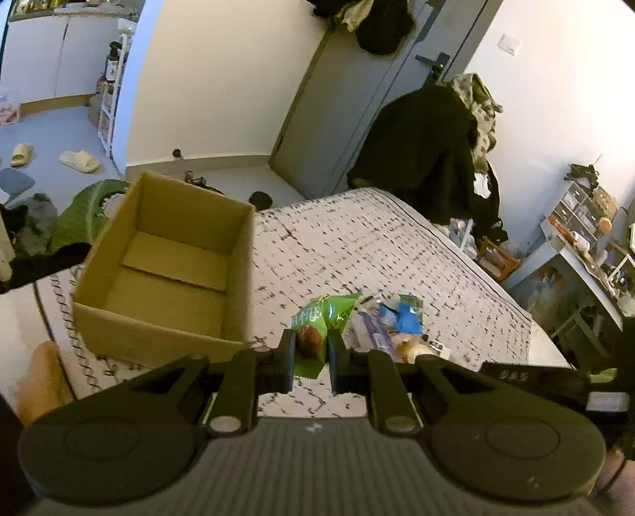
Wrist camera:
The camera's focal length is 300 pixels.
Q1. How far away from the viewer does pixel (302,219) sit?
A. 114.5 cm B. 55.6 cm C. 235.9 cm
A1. B

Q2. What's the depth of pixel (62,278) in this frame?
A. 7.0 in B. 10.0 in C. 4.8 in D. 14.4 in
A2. B

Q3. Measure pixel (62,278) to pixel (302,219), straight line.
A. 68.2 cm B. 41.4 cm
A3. B

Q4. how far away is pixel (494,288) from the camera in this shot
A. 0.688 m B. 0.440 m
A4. A

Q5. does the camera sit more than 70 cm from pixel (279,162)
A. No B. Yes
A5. B

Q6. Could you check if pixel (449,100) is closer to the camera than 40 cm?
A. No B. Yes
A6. A

